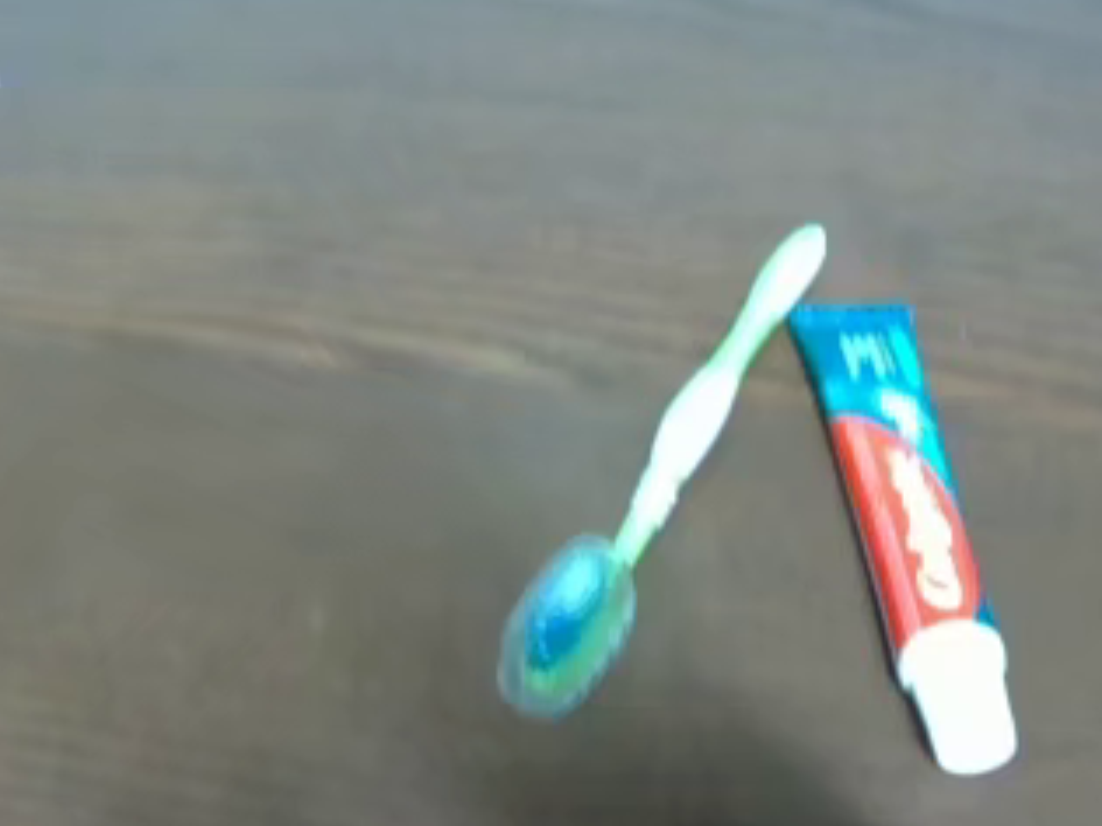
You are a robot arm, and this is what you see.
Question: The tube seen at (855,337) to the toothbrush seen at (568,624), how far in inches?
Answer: 5.0

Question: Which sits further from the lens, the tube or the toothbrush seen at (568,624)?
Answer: tube

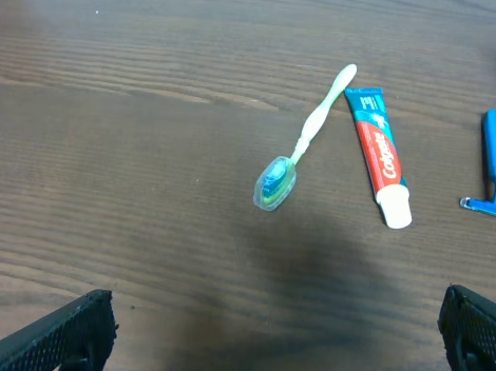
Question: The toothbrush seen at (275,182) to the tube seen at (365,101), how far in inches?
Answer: 4.7

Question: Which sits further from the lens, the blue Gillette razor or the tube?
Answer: tube

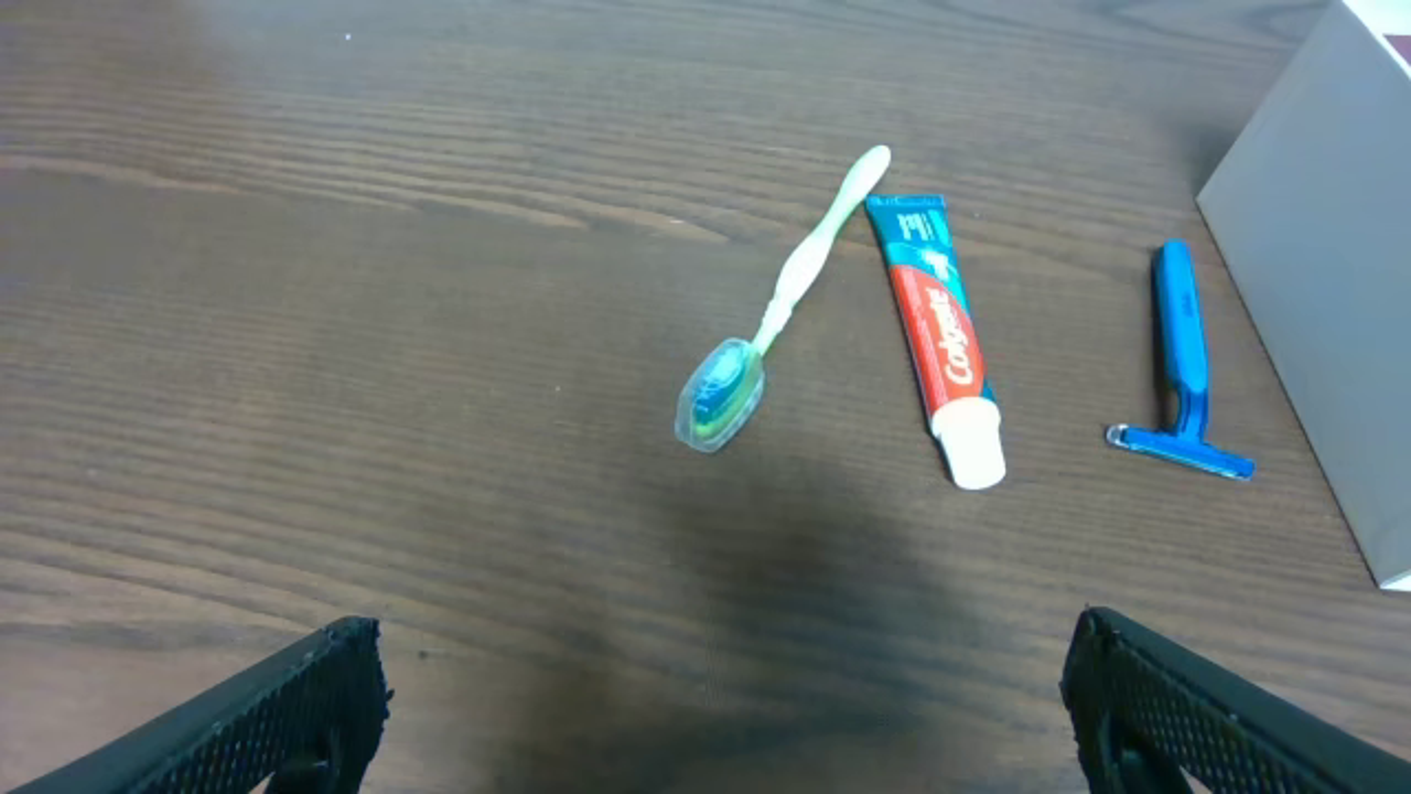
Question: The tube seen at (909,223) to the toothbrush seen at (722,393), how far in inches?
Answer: 4.7

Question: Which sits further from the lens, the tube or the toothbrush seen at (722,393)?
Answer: tube

